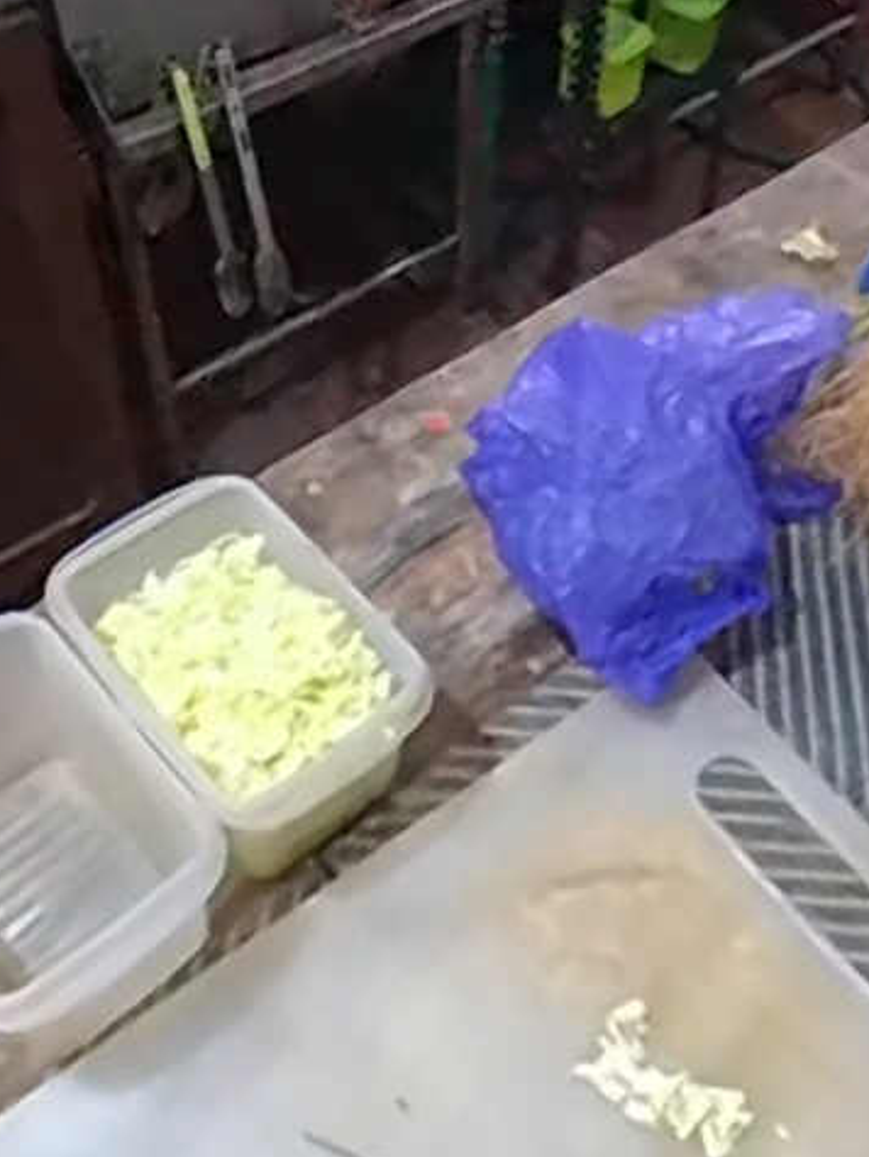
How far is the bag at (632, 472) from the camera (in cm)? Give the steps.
Edge pixels: (653, 321), (653, 703)
Physical size: about 18.5 cm
Apparent size = 703 - 321 = 382 px
Focal length: about 1430 px
Distance from the camera = focal length * physical size / apparent size = 1430 * 18.5 / 382 = 69.3 cm
